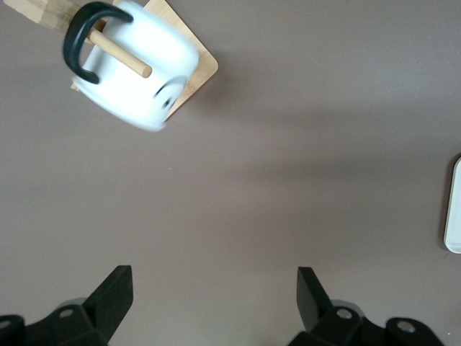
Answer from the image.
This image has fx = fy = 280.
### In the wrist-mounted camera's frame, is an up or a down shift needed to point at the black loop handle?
Go up.

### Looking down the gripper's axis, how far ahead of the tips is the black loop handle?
About 5.2 cm, forward only.

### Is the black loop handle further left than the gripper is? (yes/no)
Yes.

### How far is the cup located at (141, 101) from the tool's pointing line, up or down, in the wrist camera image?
Approximately 12.0 cm up.

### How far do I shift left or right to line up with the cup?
Roughly 6.9 cm to the left for the cup.

